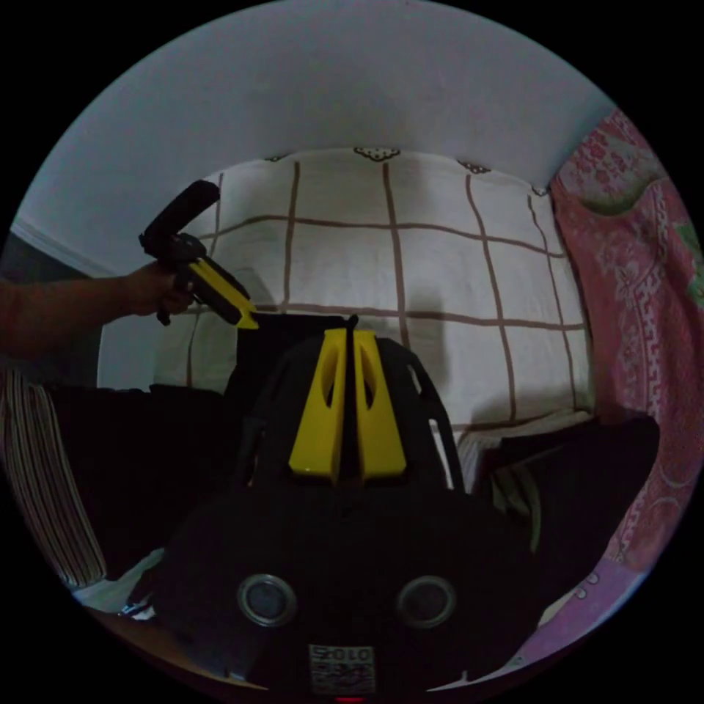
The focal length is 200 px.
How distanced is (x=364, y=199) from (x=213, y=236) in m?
0.349

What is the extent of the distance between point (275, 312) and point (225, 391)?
17.4cm

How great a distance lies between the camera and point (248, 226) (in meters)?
0.351

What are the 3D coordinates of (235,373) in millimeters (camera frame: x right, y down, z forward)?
(-213, 25, 333)

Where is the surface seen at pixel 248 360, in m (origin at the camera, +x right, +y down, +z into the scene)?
(-0.186, 0.001, 0.332)

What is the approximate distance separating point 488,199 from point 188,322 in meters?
0.754

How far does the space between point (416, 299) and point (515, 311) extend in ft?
0.708

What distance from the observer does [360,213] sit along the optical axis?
347mm

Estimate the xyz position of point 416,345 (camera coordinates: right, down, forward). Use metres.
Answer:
(0.102, -0.023, 0.327)

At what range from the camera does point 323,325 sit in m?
0.328

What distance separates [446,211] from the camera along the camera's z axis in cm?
34.6

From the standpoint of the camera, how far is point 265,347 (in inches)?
12.97

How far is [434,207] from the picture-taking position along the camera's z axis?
34.6 cm

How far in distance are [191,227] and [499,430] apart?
0.834 m

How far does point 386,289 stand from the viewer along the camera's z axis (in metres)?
0.337

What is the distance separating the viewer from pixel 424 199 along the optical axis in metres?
0.346

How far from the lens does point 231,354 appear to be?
13.38 inches

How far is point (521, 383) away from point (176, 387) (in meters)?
0.706
